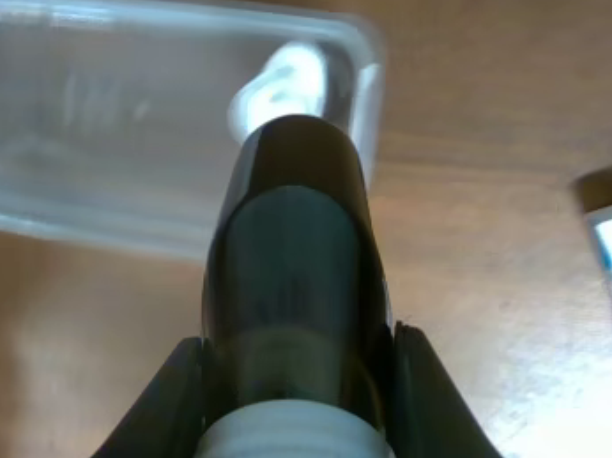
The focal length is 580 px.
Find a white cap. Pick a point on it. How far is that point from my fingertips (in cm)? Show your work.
Where the fingertips would meet: at (266, 370), depth: about 9.5 cm
White cap: at (282, 437), depth: about 6.8 cm
Forward = object depth - fingertip depth = 6.8 - 9.5 = -2.7 cm
Right of the fingertips: about 0.2 cm
Down from the fingertips: about -0.2 cm
Total distance = sqrt(forward^2 + right^2 + down^2) = sqrt((-2.7)^2 + 0.2^2 + (-0.2)^2) = 2.7 cm
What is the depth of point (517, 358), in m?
0.38
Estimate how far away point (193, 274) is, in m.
0.42
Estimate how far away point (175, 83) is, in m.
0.40
